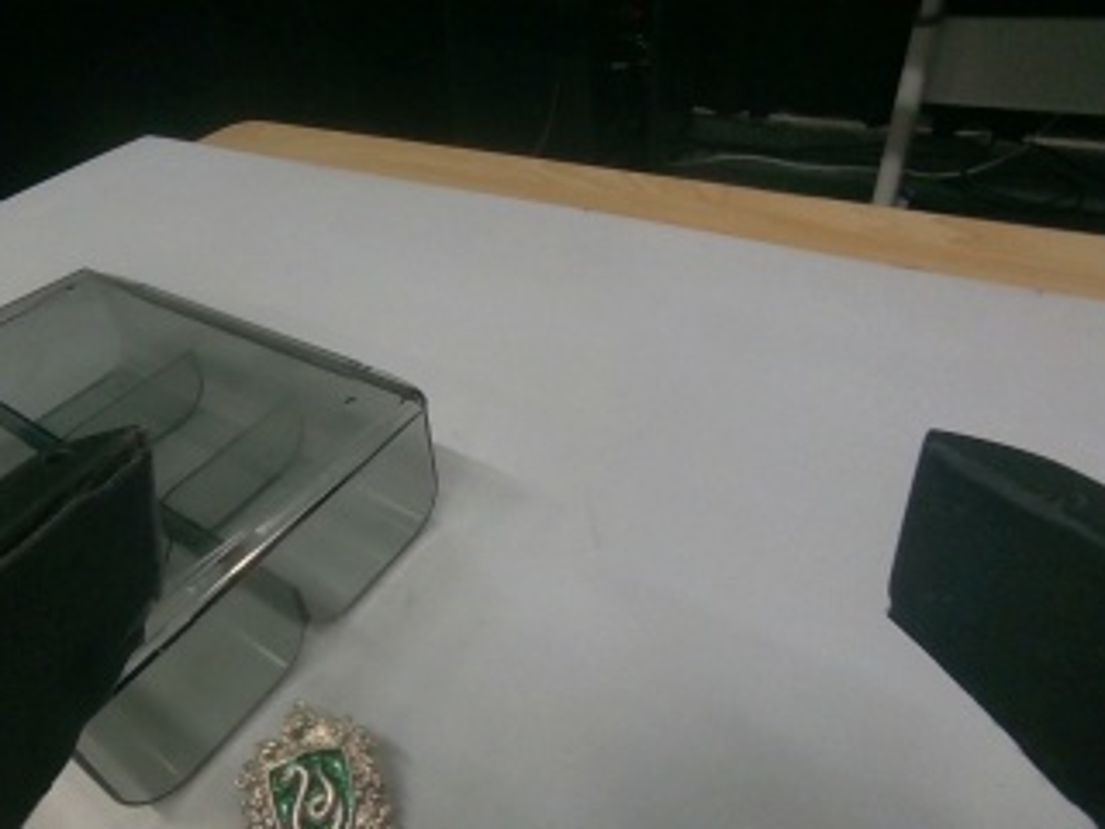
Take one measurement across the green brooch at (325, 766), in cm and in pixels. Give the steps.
True size ≈ 3.2 cm
Endpoints: (243, 766), (378, 766)
Size in pixels = 378 − 243 = 135 px
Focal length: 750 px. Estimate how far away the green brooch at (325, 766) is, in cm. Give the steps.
Depth = focal length × true size ÷ size in pixels = 750 × 3.2 ÷ 135 = 17.8 cm
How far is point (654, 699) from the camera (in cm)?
18.8
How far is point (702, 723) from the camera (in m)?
0.181
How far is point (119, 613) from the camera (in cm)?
7.5
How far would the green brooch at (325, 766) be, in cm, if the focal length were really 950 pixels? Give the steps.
Depth = focal length × true size ÷ size in pixels = 950 × 3.2 ÷ 135 = 22.5 cm
